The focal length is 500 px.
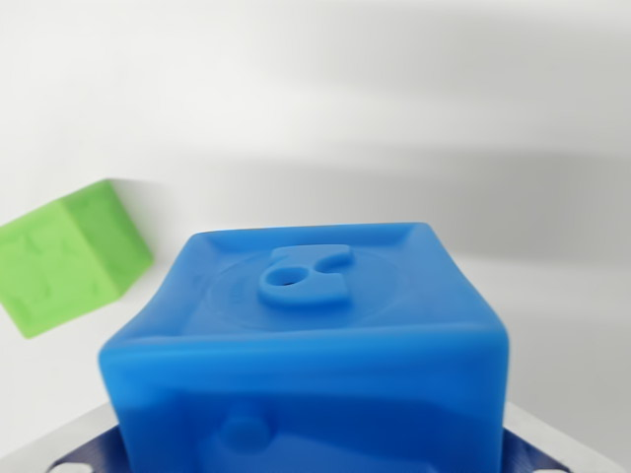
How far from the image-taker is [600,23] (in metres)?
0.262

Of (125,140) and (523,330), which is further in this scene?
(523,330)

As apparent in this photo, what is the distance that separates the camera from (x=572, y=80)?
27.0cm

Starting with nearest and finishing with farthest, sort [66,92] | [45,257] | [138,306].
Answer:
1. [45,257]
2. [66,92]
3. [138,306]

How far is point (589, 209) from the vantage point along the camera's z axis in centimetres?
29.0

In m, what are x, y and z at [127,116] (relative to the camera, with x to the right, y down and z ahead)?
(-0.108, -0.067, 0.278)

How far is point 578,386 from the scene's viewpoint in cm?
32.4

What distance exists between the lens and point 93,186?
0.906 ft

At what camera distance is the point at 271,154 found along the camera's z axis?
28.3cm

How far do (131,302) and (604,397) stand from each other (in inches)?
12.12

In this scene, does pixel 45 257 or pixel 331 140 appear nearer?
pixel 45 257

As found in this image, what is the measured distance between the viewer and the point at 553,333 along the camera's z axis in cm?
31.3

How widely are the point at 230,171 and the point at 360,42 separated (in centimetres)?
10.0

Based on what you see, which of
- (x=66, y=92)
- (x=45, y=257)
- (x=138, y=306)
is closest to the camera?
(x=45, y=257)

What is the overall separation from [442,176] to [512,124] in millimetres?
46

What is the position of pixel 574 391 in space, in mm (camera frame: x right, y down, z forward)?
(162, 99, 325)

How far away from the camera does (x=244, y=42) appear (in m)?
0.266

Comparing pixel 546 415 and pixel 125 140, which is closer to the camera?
pixel 125 140

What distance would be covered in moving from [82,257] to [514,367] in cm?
26.1

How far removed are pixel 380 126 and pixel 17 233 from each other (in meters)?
0.193

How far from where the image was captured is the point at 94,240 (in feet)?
0.824

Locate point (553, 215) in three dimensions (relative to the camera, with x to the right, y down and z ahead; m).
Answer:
(0.134, -0.013, 0.292)

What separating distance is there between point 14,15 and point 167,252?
14.9 cm
